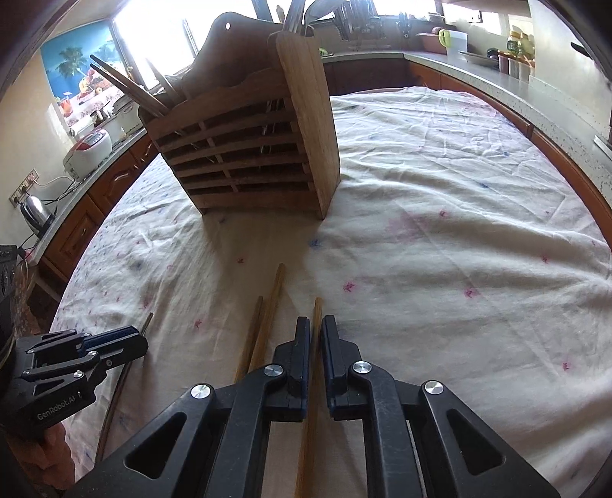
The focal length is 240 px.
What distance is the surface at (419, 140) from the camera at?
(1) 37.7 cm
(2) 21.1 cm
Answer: 2
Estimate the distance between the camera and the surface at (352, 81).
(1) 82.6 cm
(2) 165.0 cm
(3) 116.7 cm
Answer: 1
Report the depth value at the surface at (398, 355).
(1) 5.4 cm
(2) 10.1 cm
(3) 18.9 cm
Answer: 2
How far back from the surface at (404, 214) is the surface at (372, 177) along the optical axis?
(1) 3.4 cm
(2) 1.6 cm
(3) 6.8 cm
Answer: 1
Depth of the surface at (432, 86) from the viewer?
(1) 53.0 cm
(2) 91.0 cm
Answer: 1
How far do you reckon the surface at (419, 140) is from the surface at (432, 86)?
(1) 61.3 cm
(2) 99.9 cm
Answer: 1
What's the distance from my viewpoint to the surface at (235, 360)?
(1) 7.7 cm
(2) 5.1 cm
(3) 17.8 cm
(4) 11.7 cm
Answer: 4
